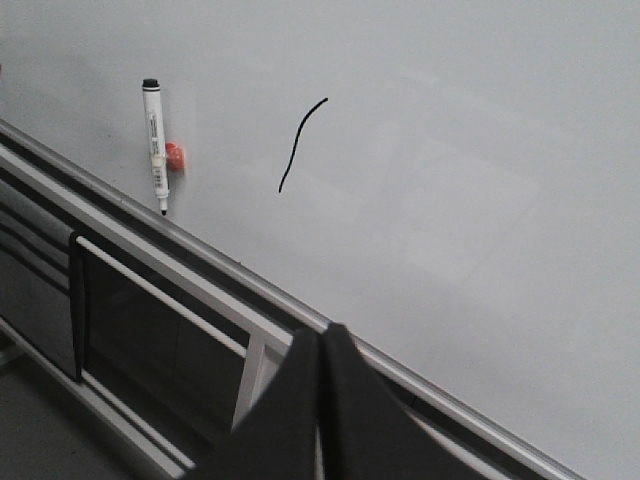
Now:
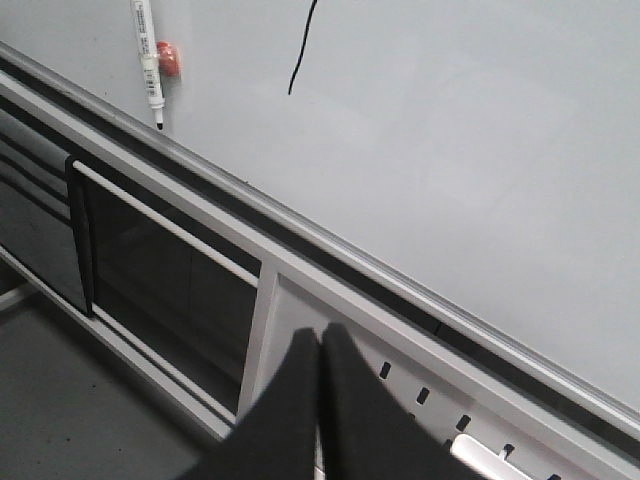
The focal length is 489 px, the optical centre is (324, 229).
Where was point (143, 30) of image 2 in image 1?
[155, 135]
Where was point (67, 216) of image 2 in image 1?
[66, 286]
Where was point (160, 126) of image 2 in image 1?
[164, 212]
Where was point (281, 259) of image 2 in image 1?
[268, 332]
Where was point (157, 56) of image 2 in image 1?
[165, 156]
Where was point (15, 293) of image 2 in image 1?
[0, 356]
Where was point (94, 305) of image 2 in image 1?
[83, 371]
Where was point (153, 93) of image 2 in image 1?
[160, 185]
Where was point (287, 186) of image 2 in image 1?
[275, 268]
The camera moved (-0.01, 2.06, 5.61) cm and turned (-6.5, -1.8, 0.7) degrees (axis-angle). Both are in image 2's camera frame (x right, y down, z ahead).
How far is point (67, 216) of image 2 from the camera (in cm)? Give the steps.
In image 1: (66, 286)
Lens distortion: small
Corrected for the turn = (66, 286) rotated by (6.5, 1.8, -0.7) degrees = (87, 233)
Disparity in x = 87 − 67 = 20 px
Pixels from centre = 87 − 324 = -237 px
Depth = (focal length × move right − pixels from centre × move ahead) ÷ disparity = (489 × (-0.01) − (-237) × 5.61) ÷ 20 = (-4.89 − (-1329.57)) ÷ 20 = 1324.68 ÷ 20 = 66.2 cm
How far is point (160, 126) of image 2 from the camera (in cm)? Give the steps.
In image 1: (164, 212)
Lens distortion: small
Corrected for the turn = (164, 212) rotated by (6.5, 1.8, -0.7) degrees = (179, 158)
Disparity in y = 158 − 126 = 32 px
Pixels from centre = 158 − 229 = -71 px
Depth = (focal length × move down − pixels from centre × move ahead) ÷ disparity = (489 × 2.06 − (-71) × 5.61) ÷ 32 = (1007.34 − (-398.31)) ÷ 32 = 1405.65 ÷ 32 = 43.9 cm
